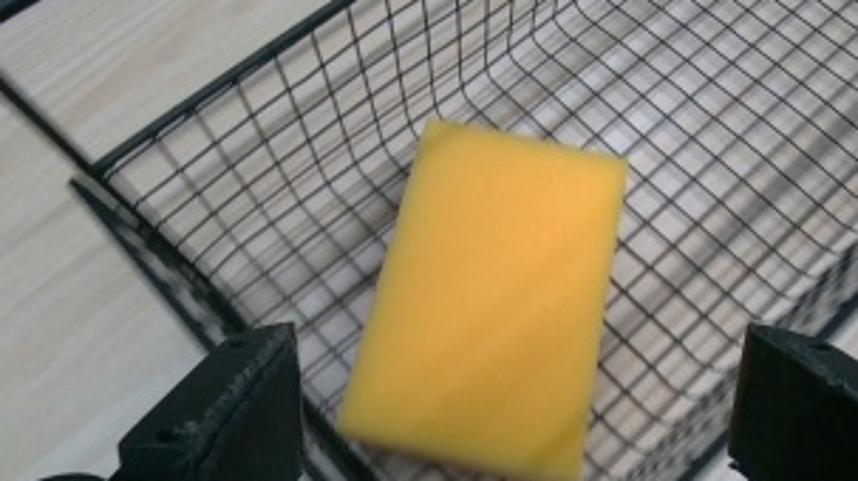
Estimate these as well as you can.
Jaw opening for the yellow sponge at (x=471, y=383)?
Roughly 6.5 cm.

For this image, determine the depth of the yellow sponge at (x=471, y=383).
Roughly 17.2 cm.

